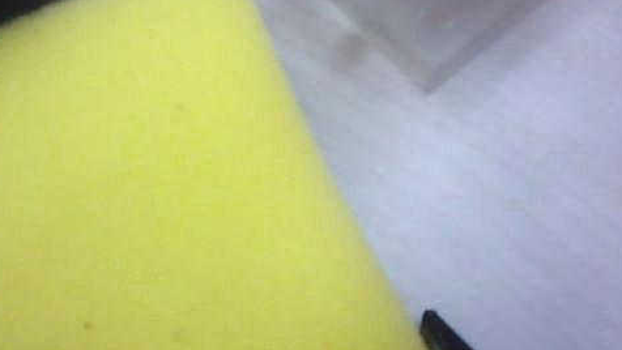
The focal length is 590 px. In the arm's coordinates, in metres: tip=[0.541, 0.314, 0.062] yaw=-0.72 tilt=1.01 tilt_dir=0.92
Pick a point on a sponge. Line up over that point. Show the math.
Sponge: at (120, 227)
Where the gripper would land: (184, 320)
Gap right in the image ≈ -0.008 m
Gap up in the image ≈ 0.010 m
Image right, in the arm's axes = (cos(yaw), sin(yaw)) = (cos(-0.72), sin(-0.72)) = (0.752, -0.659)
Image up, in the arm's axes = (-sin(yaw), cos(yaw)) = (0.659, 0.752)
Move = gap right * image right + gap up * image up = -0.008 * (0.752, -0.659) + 0.010 * (0.659, 0.752) = (0.001, 0.013) m
New position = tip + move = (0.541, 0.314) + (0.001, 0.013) = (0.542, 0.327) m
Length of the move = sqrt(0.001^2 + 0.013^2) = 0.013 m
Lined up before the move (within 0.02 m)? 0.013 < 0.02, so yes
